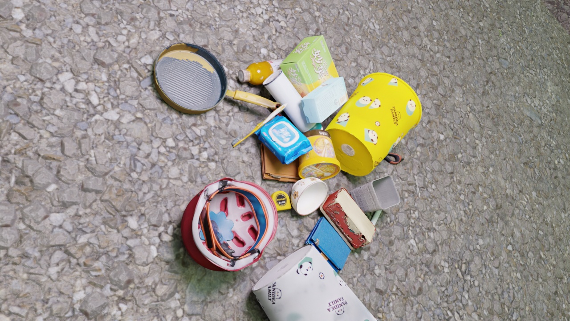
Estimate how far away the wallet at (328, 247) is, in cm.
116.3
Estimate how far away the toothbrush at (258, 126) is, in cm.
112.0
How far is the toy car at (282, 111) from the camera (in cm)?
121.5
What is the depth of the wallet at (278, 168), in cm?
116.6
